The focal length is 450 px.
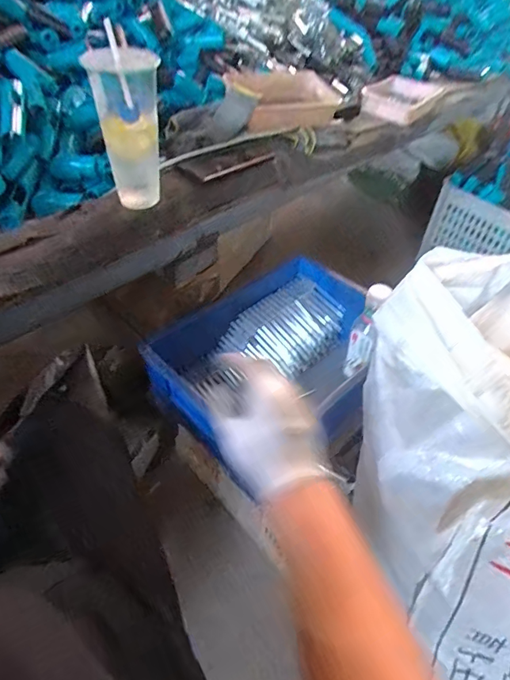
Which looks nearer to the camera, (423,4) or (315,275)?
(315,275)

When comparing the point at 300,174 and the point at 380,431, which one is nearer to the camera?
the point at 380,431

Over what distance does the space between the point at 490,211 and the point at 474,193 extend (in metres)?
0.079

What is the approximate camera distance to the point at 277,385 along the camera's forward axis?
38.3 cm

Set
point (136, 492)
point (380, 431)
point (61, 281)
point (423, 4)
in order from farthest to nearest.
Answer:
point (423, 4) → point (136, 492) → point (61, 281) → point (380, 431)

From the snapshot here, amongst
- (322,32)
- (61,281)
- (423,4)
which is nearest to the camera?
(61,281)

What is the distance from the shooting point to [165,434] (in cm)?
102.7

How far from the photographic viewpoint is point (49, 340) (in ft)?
3.760

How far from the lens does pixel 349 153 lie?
2.992ft

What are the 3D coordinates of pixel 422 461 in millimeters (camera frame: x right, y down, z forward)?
(161, 118, 435)

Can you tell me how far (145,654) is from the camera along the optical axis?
1.379 feet

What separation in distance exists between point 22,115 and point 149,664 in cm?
68.8

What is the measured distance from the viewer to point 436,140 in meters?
1.717

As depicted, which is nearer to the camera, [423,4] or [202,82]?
[202,82]

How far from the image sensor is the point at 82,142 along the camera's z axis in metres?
0.731

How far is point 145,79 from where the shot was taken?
1.851 feet

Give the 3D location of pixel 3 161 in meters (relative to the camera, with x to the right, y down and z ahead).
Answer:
(-0.339, -0.240, 0.607)

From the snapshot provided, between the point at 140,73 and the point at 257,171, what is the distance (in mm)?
259

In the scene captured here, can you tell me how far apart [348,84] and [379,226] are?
990mm

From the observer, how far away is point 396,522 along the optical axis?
44.2cm

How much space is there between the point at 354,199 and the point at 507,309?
57.44 inches

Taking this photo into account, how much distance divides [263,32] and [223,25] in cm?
11.1

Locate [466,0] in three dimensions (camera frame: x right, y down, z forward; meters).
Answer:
(0.678, -1.088, 1.445)
